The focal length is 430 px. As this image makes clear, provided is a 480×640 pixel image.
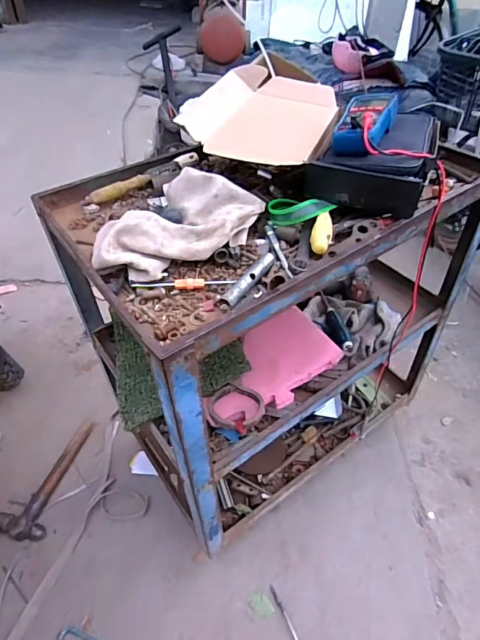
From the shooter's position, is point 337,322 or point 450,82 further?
point 450,82

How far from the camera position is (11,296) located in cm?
155.5

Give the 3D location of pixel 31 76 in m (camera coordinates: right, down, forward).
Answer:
(-1.012, -1.184, 2.143)

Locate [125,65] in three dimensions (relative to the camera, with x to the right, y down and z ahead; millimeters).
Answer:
(-574, -1277, 2197)

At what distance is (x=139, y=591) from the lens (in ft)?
2.951

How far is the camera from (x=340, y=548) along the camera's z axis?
952mm

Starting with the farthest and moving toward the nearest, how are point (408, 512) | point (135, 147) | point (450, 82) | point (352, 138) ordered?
point (135, 147)
point (450, 82)
point (408, 512)
point (352, 138)

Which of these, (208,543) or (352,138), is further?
(208,543)

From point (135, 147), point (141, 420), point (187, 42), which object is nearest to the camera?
point (141, 420)

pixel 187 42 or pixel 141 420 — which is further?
pixel 187 42

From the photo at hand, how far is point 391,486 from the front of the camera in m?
1.055

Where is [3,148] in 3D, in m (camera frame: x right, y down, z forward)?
(-1.026, -0.747, 1.925)

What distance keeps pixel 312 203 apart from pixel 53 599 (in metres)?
0.903

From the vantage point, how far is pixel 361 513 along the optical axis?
100.9 cm

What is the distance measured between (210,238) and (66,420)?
2.742 ft

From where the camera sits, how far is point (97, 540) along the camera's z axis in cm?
95.9

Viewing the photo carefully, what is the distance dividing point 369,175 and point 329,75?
1674 mm

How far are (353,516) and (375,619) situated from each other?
0.667 ft

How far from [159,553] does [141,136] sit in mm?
1642

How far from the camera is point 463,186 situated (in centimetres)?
65.9

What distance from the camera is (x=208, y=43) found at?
203.8 centimetres

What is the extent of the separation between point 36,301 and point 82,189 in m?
0.968

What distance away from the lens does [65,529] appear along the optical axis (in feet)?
3.203
